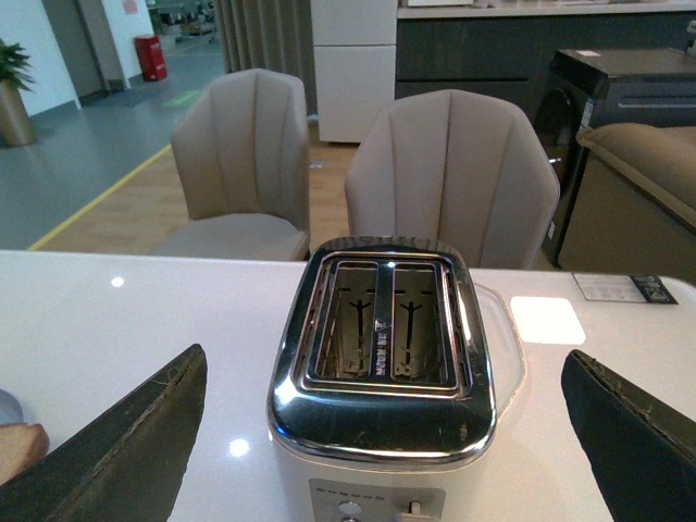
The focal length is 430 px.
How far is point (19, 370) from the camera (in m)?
0.563
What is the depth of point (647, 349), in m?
0.570
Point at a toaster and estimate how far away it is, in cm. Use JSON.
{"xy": [383, 382], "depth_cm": 28.7}
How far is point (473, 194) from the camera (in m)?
1.078
